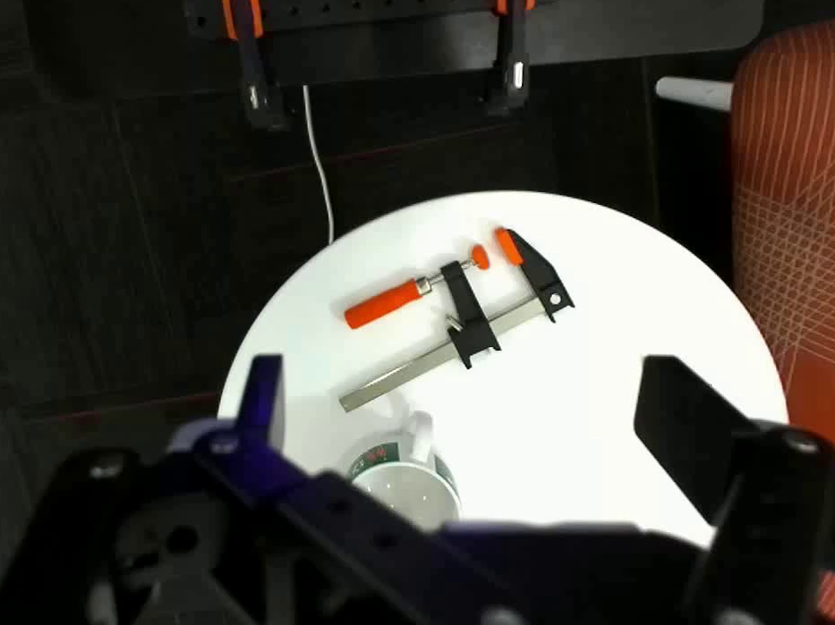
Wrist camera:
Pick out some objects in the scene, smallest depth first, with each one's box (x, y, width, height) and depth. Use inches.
- white mug: [346, 412, 114, 118]; 24.2 in
- orange and black clamp: [494, 227, 81, 95]; 24.6 in
- orange and black clamp: [345, 244, 145, 85]; 25.6 in

